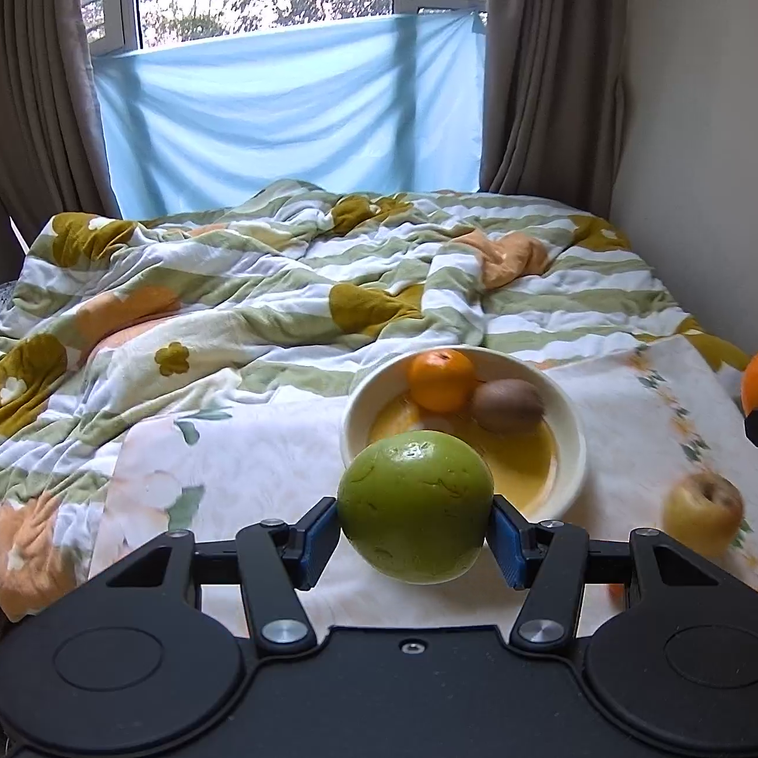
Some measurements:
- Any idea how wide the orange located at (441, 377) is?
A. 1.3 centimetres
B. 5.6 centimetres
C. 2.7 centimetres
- B
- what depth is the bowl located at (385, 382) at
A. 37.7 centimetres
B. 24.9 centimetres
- A
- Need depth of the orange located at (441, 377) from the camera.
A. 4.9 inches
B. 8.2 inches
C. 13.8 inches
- C
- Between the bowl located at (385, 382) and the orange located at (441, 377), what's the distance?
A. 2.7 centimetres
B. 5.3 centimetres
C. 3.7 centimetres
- B
